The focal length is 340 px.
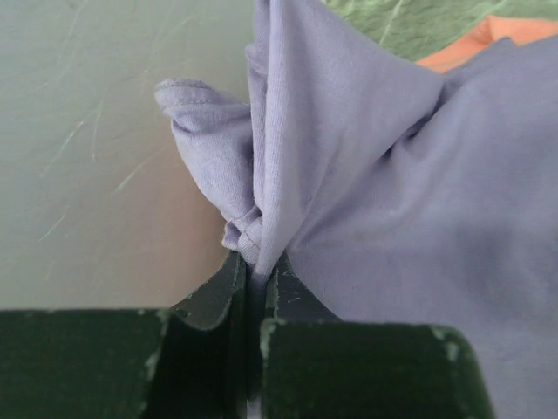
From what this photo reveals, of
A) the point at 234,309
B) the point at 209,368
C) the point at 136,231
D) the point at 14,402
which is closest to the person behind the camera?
the point at 14,402

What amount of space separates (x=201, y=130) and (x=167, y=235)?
0.469 ft

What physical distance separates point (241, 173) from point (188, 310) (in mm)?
65

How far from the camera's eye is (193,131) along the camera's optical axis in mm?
130

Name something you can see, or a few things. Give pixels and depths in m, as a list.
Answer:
- lavender shirt (350, 175): 0.155 m

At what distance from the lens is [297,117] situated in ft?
0.429

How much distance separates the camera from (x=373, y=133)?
15.4cm

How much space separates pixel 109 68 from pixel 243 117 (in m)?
0.118

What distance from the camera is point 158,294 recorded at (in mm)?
254

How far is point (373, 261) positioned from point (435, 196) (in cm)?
4.4

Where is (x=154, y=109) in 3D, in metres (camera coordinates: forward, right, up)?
(0.231, -0.084, 0.069)

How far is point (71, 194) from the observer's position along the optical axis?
0.194 metres

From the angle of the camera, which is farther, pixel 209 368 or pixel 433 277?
pixel 433 277

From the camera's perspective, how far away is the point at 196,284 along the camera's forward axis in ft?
0.935

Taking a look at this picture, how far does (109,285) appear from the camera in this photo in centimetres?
22.1

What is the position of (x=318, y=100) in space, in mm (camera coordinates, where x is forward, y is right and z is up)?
(137, 16, 44)

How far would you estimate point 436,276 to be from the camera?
0.172m

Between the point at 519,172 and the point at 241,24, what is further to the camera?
the point at 241,24
